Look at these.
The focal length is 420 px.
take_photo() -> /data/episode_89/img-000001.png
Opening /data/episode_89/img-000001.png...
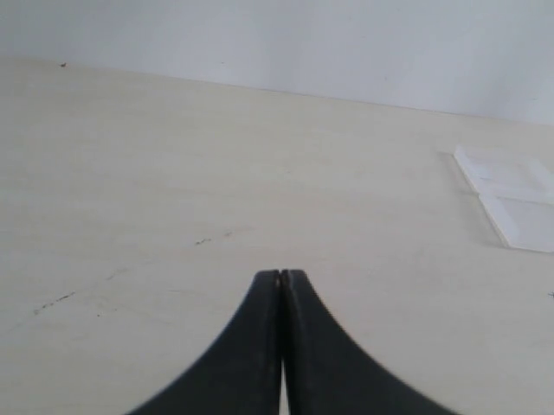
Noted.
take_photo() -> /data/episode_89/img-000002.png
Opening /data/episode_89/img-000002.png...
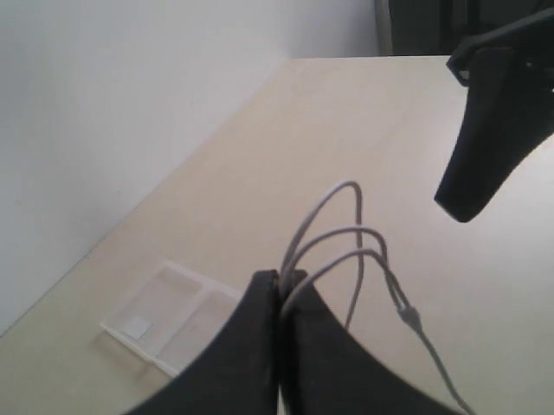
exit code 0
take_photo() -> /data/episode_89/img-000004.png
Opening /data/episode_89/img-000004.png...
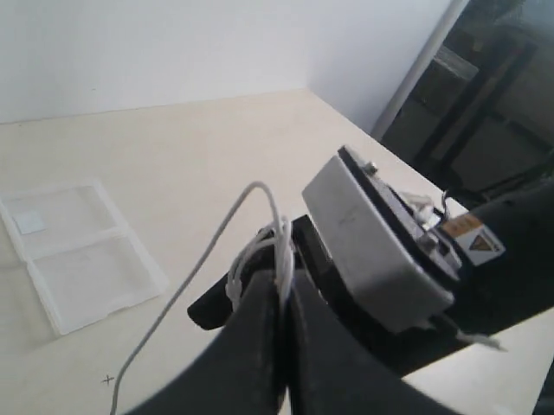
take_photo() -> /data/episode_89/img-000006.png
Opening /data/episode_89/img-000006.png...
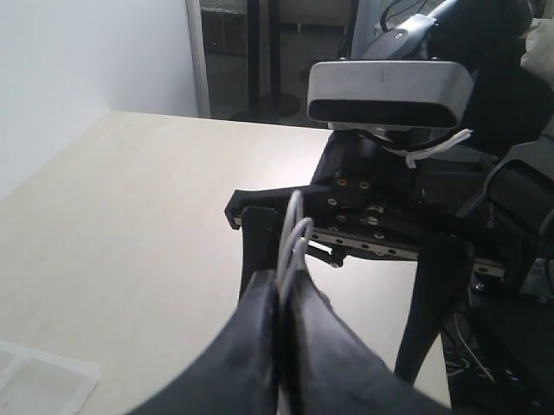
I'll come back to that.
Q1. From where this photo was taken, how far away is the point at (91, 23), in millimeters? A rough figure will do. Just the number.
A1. 933

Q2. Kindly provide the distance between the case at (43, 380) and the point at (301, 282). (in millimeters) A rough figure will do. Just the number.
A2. 486

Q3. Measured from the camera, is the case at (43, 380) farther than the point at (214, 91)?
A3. no

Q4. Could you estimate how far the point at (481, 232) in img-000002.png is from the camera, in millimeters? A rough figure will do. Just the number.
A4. 499

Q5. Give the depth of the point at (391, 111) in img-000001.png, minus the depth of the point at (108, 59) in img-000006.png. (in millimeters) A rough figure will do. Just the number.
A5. -321

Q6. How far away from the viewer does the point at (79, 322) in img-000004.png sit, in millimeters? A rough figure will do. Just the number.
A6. 417

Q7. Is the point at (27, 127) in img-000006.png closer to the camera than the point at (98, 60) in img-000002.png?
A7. no

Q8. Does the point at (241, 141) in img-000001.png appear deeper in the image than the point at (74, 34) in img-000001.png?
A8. no

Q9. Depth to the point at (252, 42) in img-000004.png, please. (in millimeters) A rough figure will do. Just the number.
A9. 816

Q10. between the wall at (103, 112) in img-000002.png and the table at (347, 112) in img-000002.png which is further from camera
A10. table

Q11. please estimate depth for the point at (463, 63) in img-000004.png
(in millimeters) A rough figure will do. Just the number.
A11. 3248

